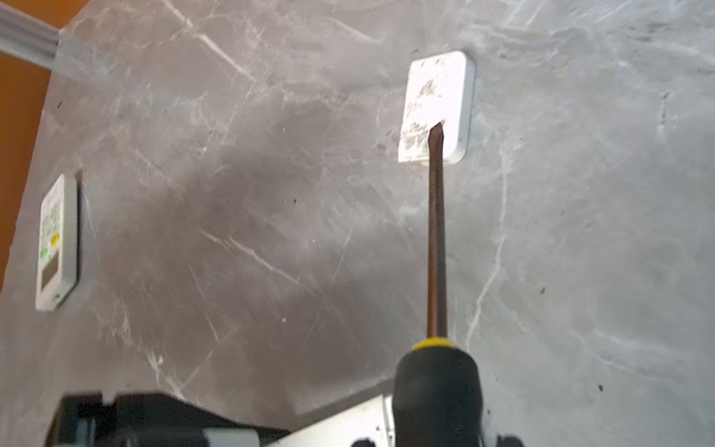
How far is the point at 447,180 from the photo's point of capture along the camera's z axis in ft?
0.798

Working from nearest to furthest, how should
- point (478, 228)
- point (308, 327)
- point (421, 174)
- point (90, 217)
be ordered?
point (478, 228)
point (421, 174)
point (308, 327)
point (90, 217)

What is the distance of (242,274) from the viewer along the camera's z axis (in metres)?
0.348

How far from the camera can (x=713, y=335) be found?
15.2cm

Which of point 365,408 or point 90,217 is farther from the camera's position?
point 90,217

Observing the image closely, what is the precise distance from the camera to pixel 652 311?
0.166 m

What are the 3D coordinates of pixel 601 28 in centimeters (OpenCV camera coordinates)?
(10.9, -8.1, 19.9)

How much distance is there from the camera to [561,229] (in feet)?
0.643

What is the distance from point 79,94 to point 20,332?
272 mm

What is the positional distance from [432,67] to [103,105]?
48.7 cm

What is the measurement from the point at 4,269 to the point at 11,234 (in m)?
0.044

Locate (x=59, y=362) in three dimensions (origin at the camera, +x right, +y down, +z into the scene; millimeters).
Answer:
(-270, 118, 519)

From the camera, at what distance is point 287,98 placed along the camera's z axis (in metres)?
0.355

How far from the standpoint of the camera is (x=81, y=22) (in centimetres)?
75.9

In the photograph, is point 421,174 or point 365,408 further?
point 421,174

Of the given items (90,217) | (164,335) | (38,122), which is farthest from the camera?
(38,122)

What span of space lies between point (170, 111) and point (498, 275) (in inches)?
14.78

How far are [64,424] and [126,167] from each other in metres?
0.348

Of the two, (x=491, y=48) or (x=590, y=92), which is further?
(x=491, y=48)

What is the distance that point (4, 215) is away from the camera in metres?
0.729

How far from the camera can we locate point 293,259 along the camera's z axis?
0.313 metres

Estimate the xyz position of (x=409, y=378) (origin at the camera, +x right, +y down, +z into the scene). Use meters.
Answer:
(0.011, 0.027, 0.095)

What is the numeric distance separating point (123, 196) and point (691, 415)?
19.34 inches
